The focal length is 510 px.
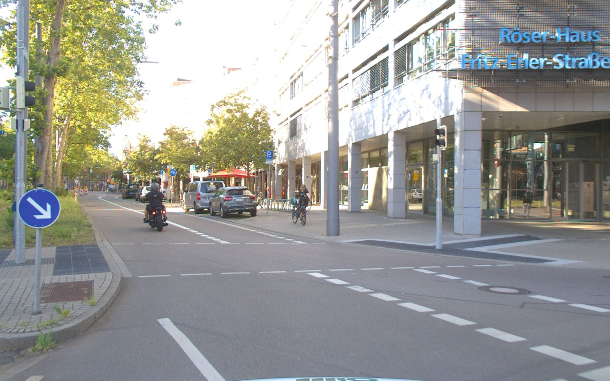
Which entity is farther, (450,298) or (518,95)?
(518,95)

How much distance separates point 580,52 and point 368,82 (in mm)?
11404

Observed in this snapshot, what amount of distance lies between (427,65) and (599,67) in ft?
18.6

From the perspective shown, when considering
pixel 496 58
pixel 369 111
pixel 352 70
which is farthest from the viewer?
pixel 352 70

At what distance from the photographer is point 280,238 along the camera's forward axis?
13246mm

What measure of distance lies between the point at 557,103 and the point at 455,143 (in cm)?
350

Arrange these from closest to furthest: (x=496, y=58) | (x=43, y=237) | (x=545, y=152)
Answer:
(x=43, y=237) → (x=496, y=58) → (x=545, y=152)

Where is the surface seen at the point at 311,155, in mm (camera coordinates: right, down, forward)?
(137, -2787, 46775)

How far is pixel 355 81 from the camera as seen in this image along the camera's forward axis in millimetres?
27966

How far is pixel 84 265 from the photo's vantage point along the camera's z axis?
7.77 meters

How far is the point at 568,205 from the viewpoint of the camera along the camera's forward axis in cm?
2524

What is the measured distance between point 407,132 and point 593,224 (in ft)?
35.4

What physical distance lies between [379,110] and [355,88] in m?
4.67

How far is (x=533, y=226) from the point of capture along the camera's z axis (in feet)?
55.5

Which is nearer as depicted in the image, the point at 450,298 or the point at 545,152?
the point at 450,298

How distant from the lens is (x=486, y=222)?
1790 centimetres

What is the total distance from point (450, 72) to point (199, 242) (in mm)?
10607

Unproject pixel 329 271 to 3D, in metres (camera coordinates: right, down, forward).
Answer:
(0.32, 1.28, 8.17)

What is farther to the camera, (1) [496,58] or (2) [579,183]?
(2) [579,183]

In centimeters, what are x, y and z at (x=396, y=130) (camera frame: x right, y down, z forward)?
(380, -238, 2258)

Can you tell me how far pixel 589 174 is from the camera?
23.9m

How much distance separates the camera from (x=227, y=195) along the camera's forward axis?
25.6 m

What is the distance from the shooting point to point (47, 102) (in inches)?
602
